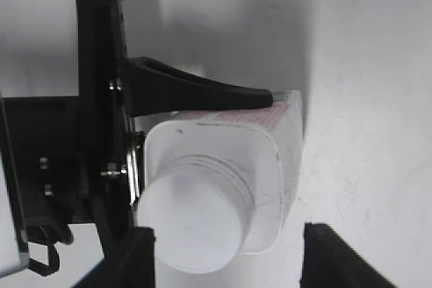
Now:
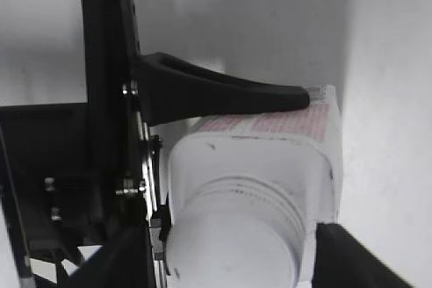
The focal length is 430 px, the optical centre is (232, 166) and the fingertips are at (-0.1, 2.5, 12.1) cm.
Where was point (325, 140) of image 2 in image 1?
[276, 129]
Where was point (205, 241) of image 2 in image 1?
[167, 203]
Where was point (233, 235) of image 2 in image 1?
[191, 199]
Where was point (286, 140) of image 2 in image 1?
[241, 127]
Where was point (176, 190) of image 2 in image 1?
[150, 167]
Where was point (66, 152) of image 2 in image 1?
[59, 135]
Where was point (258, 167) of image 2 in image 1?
[217, 148]
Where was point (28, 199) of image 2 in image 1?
[25, 178]
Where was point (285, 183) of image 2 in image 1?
[238, 161]
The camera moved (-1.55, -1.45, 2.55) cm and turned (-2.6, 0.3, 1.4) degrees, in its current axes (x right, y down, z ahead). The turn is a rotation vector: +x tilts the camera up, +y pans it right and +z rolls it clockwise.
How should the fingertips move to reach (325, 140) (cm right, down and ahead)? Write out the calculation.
In image 1: (276, 129)
Lens distortion: small
Without the rotation = (276, 129) rotated by (2.6, -0.3, -1.4) degrees = (273, 108)
Parallax in x = 273 − 325 = -52 px
Pixels from centre = 273 − 232 = 41 px
Depth = (focal length × move right − pixels from centre × move ahead) / parallax = (430 × (-1.55) − 41 × 2.55) / (-52) = (-666.5 − 104.55) / (-52) = -771.05 / (-52) = 14.8 cm
Right of the camera = (x − centre x) × depth / focal length = (325 − 232) × 14.8 / 430 = 3.2 cm
Down from the camera = (y − centre y) × depth / focal length = (140 − 166) × 14.8 / 430 = -0.9 cm
From the fingertips = (right, down, depth) − fingertips = (3.2, -0.9, 14.8) − (-0.1, 2.5, 12.1) = (3.3, -3.4, 2.7) cm
Between the fingers? no
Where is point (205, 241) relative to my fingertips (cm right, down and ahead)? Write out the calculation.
In image 1: (167, 203)
Lens distortion: small
Without the rotation = (167, 203) rotated by (2.6, -0.3, -1.4) degrees = (166, 185)
Parallax in y = 185 − 241 = -56 px
Pixels from centre = 185 − 166 = 19 px
Depth = (focal length × move down − pixels from centre × move ahead) / parallax = (430 × (-1.45) − 19 × 2.55) / (-56) = (-623.5 − 48.45) / (-56) = -671.95 / (-56) = 12.0 cm
Right of the camera = (x − centre x) × depth / focal length = (205 − 232) × 12.0 / 430 = -0.8 cm
Down from the camera = (y − centre y) × depth / focal length = (241 − 166) × 12.0 / 430 = 2.1 cm
From the fingertips = (right, down, depth) − fingertips = (-0.8, 2.1, 12.0) − (-0.1, 2.5, 12.1) = (-0.7, -0.4, -0.1) cm
Between the fingers? yes
